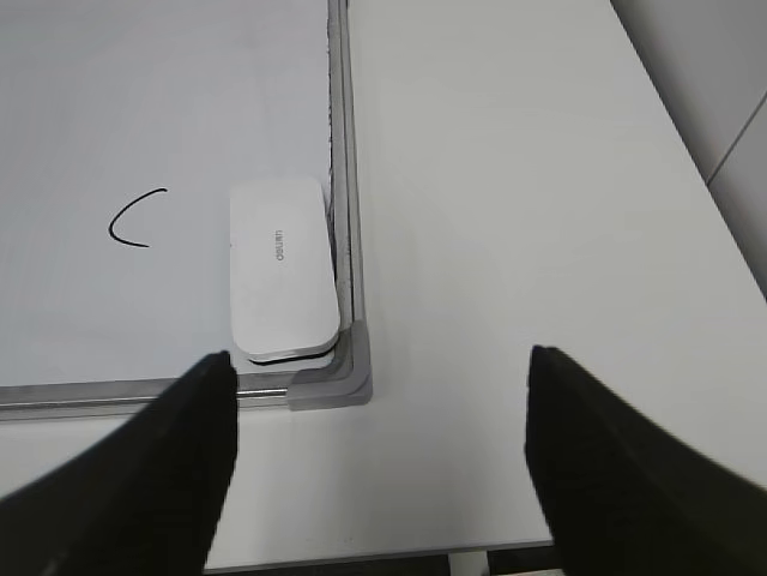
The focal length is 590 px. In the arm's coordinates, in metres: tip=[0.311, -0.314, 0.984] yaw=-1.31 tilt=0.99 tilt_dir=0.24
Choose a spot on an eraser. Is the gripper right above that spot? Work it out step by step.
Eraser: at (282, 270)
Going straight down, the gripper lands at: (362, 540)
Gap right in the image ≈ -0.049 m
Gap up in the image ≈ 0.147 m
Image right, in the arm's axes = (cos(yaw), sin(yaw)) = (cos(-1.31), sin(-1.31)) = (0.258, -0.966)
Image up, in the arm's axes = (-sin(yaw), cos(yaw)) = (0.966, 0.258)
Move = gap right × image right + gap up × image up = -0.049 × (0.258, -0.966) + 0.147 × (0.966, 0.258) = (0.129, 0.085) m
New position = tip + move = (0.311, -0.314) + (0.129, 0.085) = (0.440, -0.229) m
Distance to move = √(0.129² + 0.085²) = 0.154 m
Lined up (within 0.02 m)? 0.154 ≥ 0.02, so no
